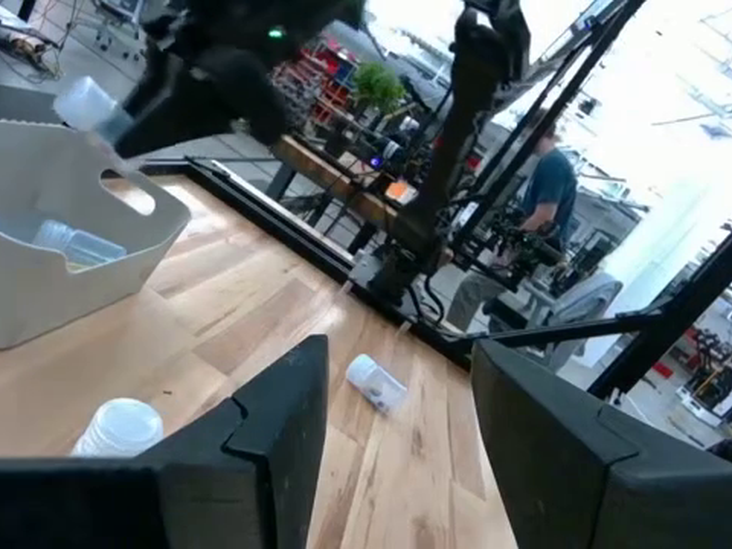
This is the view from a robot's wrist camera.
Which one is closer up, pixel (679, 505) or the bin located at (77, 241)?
Pixel (679, 505).
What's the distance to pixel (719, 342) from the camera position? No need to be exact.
3.90 m.
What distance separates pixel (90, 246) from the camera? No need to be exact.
0.41 m.
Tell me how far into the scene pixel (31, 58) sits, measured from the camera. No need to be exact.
3.46 m.
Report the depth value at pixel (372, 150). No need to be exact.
2.35 m.
